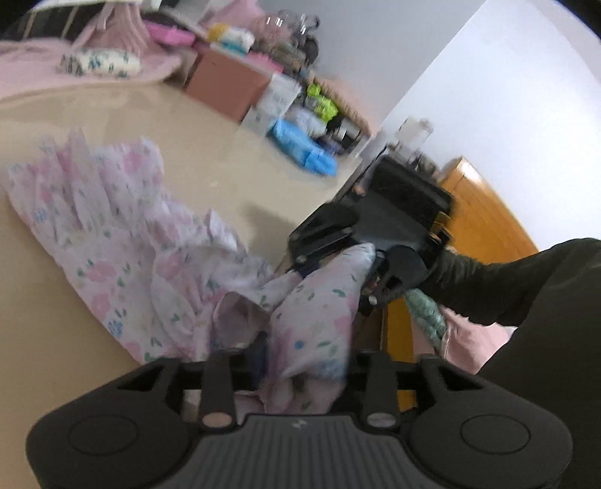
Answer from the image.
- distance camera the spot at (476, 108)
[millimeters] Roughly is fine.
- 1221 mm
- Measure how far the smooth beige tabletop @ (210, 158) and the spot at (320, 129) are from each other. [millimeters] Roughly is fine.
- 461 mm
- camera distance: the smooth beige tabletop @ (210, 158) less than the spot at (382, 234)? Answer yes or no.
- no
